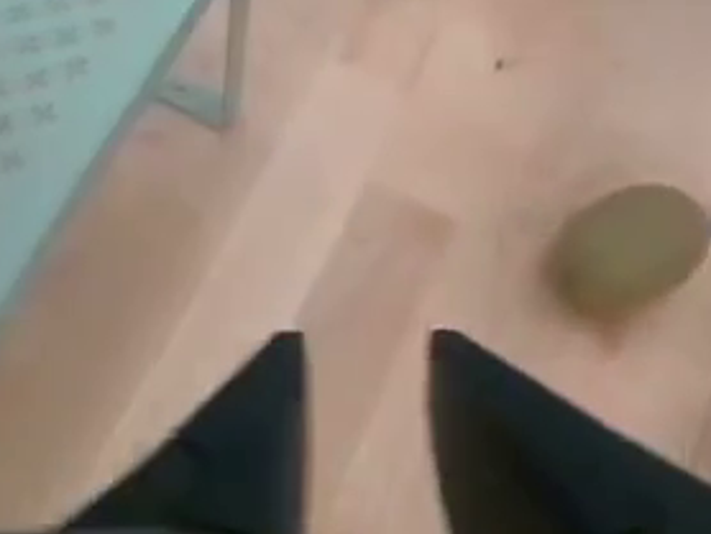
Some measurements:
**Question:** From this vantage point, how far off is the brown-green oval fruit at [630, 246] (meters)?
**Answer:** The depth is 0.357 meters.

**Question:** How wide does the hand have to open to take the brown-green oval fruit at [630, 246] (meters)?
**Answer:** Somewhere near 0.049 meters.

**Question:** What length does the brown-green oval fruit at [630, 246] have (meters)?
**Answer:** It's about 0.071 meters long.

